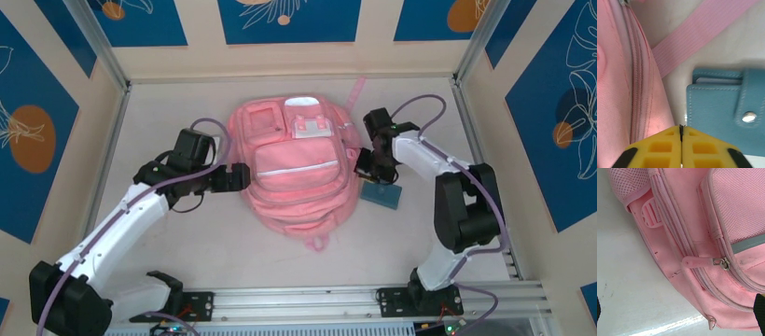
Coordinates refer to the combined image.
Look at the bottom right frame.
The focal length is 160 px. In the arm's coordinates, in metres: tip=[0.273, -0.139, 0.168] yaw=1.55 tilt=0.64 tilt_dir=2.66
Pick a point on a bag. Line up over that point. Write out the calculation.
Bag: at (753, 228)
Going straight down, the gripper lands at: (645, 278)
Offset right in the image ≈ 0.095 m
Offset up in the image ≈ 0.057 m
Image right, in the arm's axes = (cos(yaw), sin(yaw)) = (cos(1.55), sin(1.55)) = (0.021, 1.000)
Image up, in the arm's axes = (-sin(yaw), cos(yaw)) = (-1.000, 0.021)
Move = offset right × image right + offset up × image up = 0.095 × (0.021, 1.000) + 0.057 × (-1.000, 0.021) = (-0.055, 0.096) m
Goal = tip + move = (0.273, -0.139) + (-0.055, 0.096) = (0.218, -0.043) m
Length of the move = √((-0.055)² + 0.096²) = 0.111 m
Lined up before the move (within 0.02 m)? 0.111 ≥ 0.02, so no
